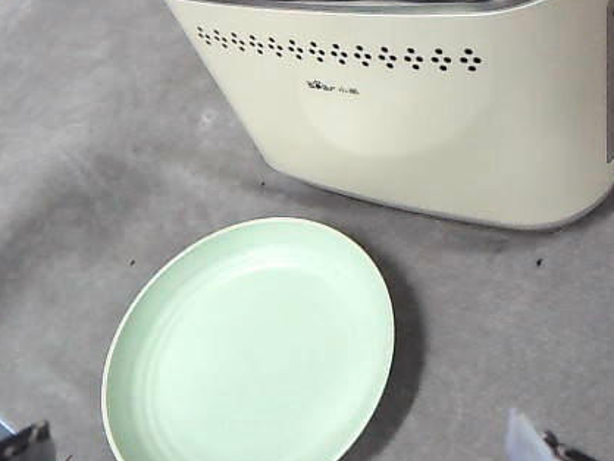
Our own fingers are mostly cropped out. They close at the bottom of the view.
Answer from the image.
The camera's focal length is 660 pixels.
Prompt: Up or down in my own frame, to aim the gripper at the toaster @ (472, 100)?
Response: up

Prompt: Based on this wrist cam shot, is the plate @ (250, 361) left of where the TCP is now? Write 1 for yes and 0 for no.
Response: 1

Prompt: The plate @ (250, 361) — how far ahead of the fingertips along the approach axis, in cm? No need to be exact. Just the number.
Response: 27

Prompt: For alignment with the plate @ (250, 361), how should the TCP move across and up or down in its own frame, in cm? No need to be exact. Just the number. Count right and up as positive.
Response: [-2, -11]

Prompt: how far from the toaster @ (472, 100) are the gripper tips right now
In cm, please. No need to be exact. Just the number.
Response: 23

